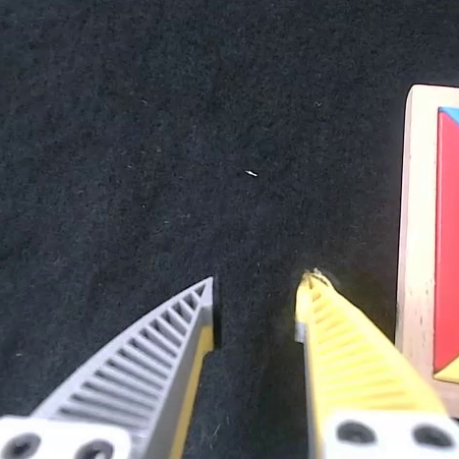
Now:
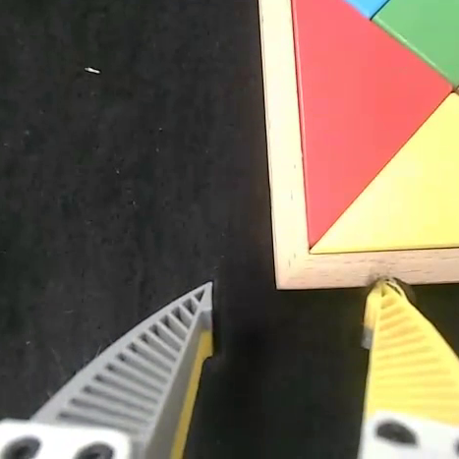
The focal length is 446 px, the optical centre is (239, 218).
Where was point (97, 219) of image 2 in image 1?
[234, 303]
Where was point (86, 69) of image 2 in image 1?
[246, 171]
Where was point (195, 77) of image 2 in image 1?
[339, 193]
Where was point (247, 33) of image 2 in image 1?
[390, 164]
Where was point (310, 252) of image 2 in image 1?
[434, 376]
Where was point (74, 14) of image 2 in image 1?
[243, 124]
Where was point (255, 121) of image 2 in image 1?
[389, 241]
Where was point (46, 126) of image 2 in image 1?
[204, 213]
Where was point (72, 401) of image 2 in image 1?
on the gripper
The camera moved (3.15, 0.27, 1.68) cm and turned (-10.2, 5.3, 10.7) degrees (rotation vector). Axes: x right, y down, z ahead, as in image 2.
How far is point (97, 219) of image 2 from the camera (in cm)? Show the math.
Match in image 1: (234, 303)
Lens distortion: small
Without the rotation = (234, 303) rotated by (10.2, -5.3, -10.7) degrees = (202, 226)
Parallax in x = 202 − 97 = 105 px
Pixels from centre = 202 − 239 = -37 px
Depth = (focal length × move right − pixels from centre × move ahead) / parallax = (446 × 3.15 − (-37) × 1.68) / 105 = (1404.9 − (-62.16)) / 105 = 1467.06 / 105 = 14.0 cm
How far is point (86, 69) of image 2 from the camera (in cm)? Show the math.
Match in image 1: (246, 171)
Lens distortion: small
Without the rotation = (246, 171) rotated by (10.2, -5.3, -10.7) degrees = (187, 92)
Parallax in x = 187 − 86 = 101 px
Pixels from centre = 187 − 239 = -52 px
Depth = (focal length × move right − pixels from centre × move ahead) / parallax = (446 × 3.15 − (-52) × 1.68) / 101 = (1404.9 − (-87.36)) / 101 = 1492.26 / 101 = 14.8 cm
